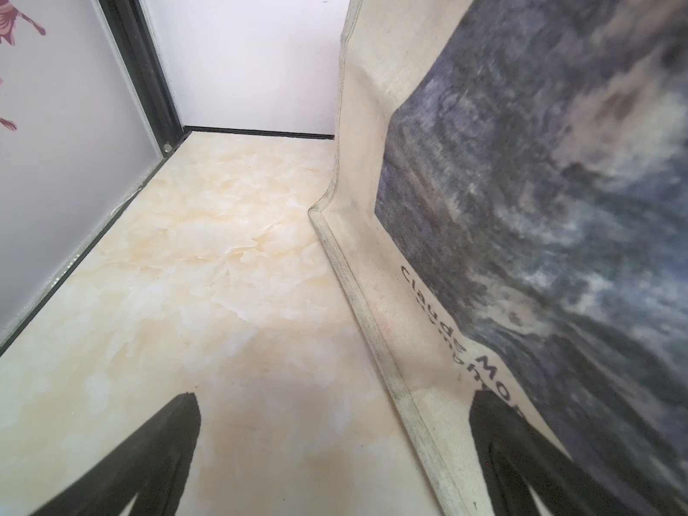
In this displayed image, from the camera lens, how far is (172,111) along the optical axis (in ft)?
1.307

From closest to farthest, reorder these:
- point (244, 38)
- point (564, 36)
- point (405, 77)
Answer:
1. point (564, 36)
2. point (405, 77)
3. point (244, 38)

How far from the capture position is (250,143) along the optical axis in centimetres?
37.9

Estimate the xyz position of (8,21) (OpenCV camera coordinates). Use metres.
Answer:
(-0.280, -0.184, 0.221)

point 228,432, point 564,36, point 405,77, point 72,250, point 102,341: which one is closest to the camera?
point 564,36

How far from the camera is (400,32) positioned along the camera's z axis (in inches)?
5.60

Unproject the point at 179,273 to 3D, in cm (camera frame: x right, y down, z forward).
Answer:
(-14.0, 1.2, 23.8)

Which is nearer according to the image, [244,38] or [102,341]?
[102,341]

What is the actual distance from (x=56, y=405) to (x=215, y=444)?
0.102 metres

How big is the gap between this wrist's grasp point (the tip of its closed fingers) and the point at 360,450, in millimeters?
94

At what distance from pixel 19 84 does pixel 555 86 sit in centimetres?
38.9

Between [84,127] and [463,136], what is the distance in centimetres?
39.0

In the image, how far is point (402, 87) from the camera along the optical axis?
14.7cm

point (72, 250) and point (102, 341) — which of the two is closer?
point (102, 341)

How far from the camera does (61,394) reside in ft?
0.570

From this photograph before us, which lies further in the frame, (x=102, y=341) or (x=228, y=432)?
(x=102, y=341)

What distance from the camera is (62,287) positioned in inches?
8.75

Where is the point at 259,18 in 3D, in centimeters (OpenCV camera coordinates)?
(-10.3, -27.4, 33.8)

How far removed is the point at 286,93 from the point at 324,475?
0.408 metres

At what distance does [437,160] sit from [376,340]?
12.7cm

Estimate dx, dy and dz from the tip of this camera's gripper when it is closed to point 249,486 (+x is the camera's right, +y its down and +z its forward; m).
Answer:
(-0.046, 0.066, 0.059)

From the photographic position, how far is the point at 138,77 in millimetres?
351

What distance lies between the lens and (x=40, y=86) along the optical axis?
25.1 centimetres

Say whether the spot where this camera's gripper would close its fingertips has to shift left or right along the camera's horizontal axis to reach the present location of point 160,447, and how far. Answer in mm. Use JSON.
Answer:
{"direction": "left", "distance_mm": 44}

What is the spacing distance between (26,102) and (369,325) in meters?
0.353

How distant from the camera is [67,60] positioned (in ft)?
0.895

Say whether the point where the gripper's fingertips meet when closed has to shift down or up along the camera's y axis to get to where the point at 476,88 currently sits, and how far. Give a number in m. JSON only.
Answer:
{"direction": "up", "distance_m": 0.107}
